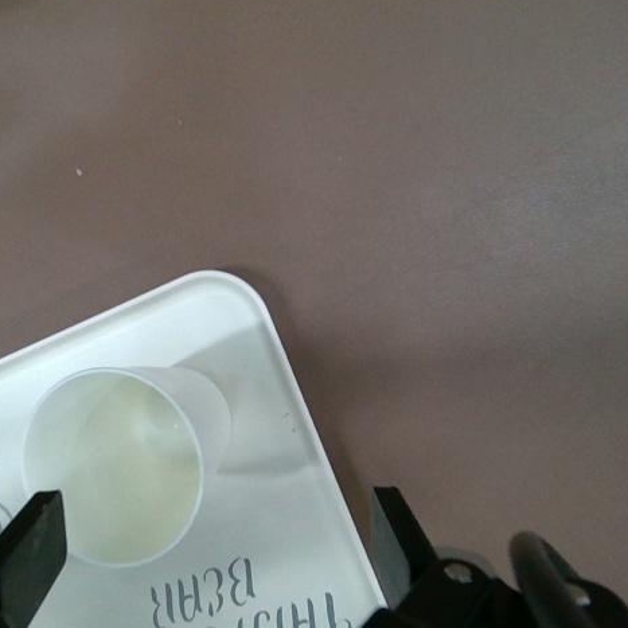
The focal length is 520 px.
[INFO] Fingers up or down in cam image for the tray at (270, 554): Down.
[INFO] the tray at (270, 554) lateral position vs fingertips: Right 2.2 cm.
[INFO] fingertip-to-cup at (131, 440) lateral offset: Left 5.5 cm.
